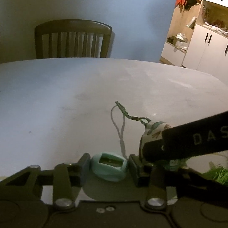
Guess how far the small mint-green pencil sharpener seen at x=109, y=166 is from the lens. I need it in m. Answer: ~0.141 m
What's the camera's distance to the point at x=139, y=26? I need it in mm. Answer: ~1012 mm
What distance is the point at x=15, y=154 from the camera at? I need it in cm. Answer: ~15.2 cm
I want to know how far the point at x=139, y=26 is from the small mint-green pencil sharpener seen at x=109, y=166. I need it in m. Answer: ~1.131 m
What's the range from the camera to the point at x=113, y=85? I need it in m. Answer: ~0.304 m
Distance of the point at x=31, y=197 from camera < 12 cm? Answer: yes
